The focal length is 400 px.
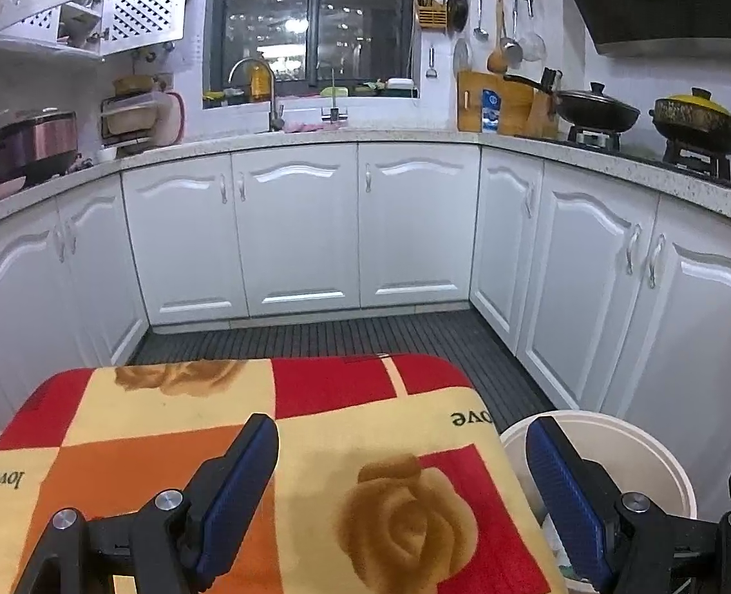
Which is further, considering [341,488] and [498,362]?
[498,362]

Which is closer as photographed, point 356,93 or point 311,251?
point 311,251

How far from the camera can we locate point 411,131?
4.398ft

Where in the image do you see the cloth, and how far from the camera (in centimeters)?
[163, 464], 31.2 centimeters

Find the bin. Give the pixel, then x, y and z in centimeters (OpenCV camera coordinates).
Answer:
(601, 419), at (30.5, 15.7, 43.4)

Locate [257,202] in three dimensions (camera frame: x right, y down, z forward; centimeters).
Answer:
(-39.5, -34.6, 139.1)

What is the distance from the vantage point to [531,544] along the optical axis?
0.764 ft

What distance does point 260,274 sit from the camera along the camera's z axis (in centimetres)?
151.5

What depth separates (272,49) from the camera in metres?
1.735

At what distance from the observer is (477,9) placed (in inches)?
55.11

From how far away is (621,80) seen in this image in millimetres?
1186

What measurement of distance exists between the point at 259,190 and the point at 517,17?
4.593 feet

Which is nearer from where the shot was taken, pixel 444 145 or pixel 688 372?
pixel 688 372

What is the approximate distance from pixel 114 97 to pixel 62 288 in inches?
42.84

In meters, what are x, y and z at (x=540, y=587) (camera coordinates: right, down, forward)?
(0.115, 0.197, 0.197)

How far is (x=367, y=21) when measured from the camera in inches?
68.39

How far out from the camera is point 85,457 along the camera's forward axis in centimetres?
30.8

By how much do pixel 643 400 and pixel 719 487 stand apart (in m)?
0.267

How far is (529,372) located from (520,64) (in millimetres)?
1372
